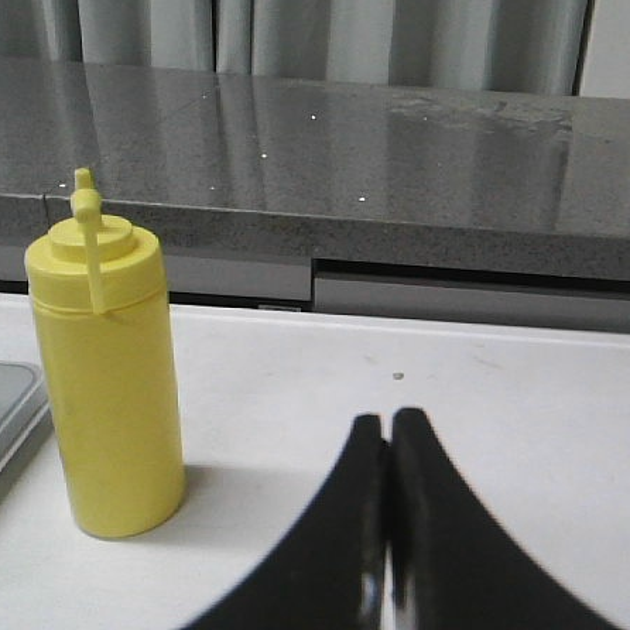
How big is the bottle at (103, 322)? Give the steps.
Real size ≈ 19.6 cm
Edges: (78, 170), (138, 531)
Apparent size = √((138 − 78)² + (531 − 170)²) = 366 px
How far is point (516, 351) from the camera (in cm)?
58.3
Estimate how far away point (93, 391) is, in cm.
33.7
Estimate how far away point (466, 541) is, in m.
0.076
